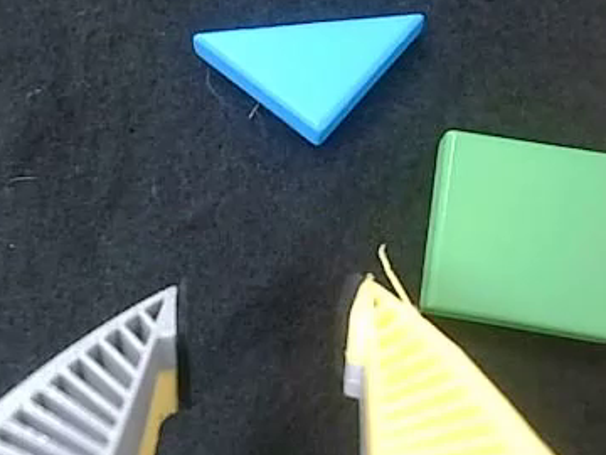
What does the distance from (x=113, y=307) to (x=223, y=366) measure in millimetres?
25

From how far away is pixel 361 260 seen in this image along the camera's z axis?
0.508 feet

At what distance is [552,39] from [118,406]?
0.118m

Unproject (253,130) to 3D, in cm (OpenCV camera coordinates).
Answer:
(-1.0, -2.0, 16.0)

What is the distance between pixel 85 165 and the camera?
15.8 cm

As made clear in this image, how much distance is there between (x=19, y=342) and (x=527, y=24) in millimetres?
124

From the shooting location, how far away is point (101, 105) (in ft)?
0.528

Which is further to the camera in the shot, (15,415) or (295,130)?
(295,130)

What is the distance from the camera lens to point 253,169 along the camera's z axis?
15.9cm

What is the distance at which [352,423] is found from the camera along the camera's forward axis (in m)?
0.148

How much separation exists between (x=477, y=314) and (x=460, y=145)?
32 mm

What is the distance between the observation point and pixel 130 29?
0.541 feet

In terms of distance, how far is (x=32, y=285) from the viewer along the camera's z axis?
0.500 feet

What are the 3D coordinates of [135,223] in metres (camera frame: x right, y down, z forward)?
(-0.035, -0.001, 0.156)

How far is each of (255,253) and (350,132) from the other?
0.032 meters

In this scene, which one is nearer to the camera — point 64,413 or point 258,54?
point 64,413

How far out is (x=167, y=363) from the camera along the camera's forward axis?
0.116 meters

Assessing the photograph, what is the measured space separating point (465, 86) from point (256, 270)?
58 mm

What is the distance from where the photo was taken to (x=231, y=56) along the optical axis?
157mm

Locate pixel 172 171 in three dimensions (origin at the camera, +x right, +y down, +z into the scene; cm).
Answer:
(-2.7, -1.2, 15.8)

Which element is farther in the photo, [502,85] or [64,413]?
[502,85]
